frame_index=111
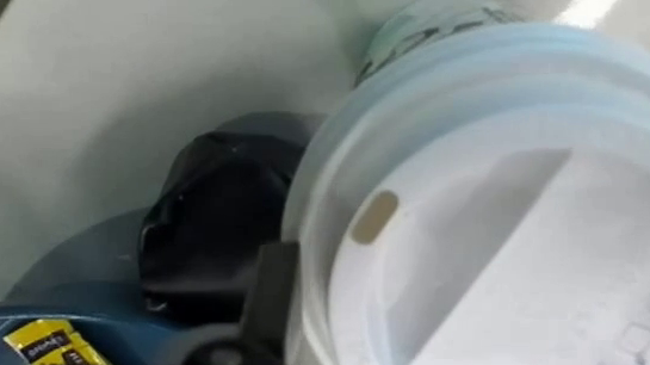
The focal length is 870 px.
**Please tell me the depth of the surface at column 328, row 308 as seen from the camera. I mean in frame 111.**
Somewhere near 0.153 m.

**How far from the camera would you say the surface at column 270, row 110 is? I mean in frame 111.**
Depth: 0.273 m.

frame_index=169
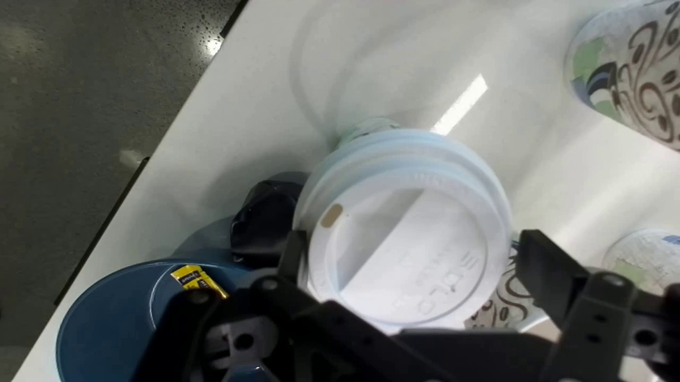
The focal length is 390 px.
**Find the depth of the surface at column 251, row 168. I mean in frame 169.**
Looks like 0.265 m.

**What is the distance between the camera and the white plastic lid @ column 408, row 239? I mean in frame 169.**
Close to 0.146 m.

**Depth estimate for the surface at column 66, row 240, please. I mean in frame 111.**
It's about 0.294 m away.

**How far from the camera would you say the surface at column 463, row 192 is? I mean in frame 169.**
I'd say 0.137 m.

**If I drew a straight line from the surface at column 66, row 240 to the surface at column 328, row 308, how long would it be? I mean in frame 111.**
Somewhere around 0.165 m.

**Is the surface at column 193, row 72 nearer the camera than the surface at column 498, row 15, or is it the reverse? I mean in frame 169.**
Closer: the surface at column 498, row 15

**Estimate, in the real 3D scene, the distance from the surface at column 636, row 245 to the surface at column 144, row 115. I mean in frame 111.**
It comes to 0.171 m.

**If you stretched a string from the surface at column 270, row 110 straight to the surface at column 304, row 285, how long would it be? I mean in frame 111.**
About 0.127 m apart.

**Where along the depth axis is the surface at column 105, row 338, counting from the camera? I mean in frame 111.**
I'd estimate 0.298 m.

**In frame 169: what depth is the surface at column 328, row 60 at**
Maybe 0.239 m.

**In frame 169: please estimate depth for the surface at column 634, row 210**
It's roughly 0.281 m from the lens.

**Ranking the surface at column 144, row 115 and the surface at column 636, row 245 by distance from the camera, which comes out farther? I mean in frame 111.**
The surface at column 144, row 115 is farther.

